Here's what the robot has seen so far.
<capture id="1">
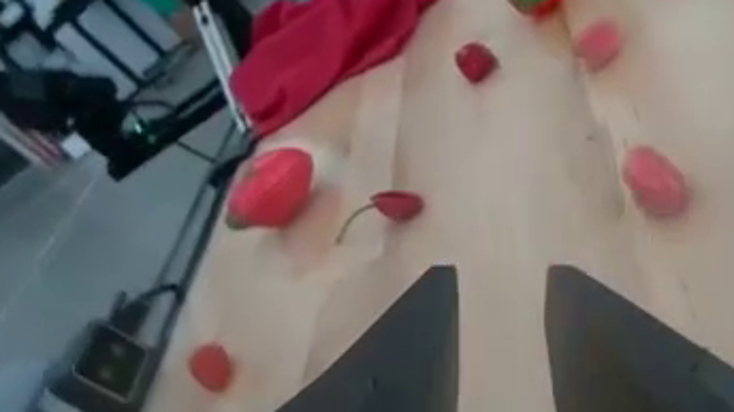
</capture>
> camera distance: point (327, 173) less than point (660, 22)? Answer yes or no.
No
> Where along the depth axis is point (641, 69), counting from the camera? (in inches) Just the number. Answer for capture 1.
13.7
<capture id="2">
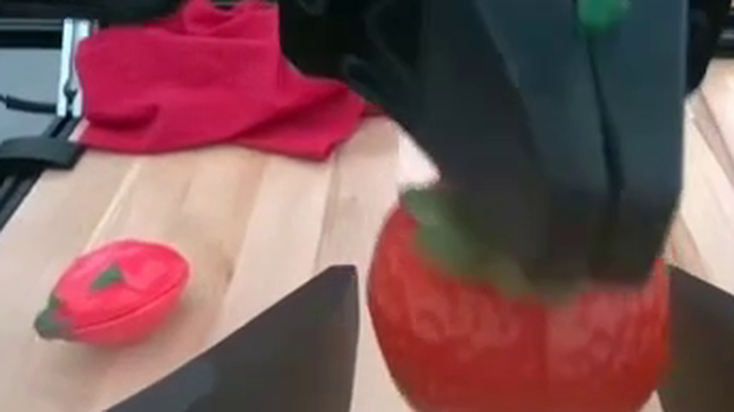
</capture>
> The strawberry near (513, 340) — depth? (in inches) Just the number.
3.2
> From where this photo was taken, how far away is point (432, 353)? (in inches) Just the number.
3.4
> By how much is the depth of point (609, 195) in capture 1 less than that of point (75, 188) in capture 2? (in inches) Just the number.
6.9
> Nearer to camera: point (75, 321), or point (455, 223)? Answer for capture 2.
point (455, 223)
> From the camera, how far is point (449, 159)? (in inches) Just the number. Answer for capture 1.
16.4
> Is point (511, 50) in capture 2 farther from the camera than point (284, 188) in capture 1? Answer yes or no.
No
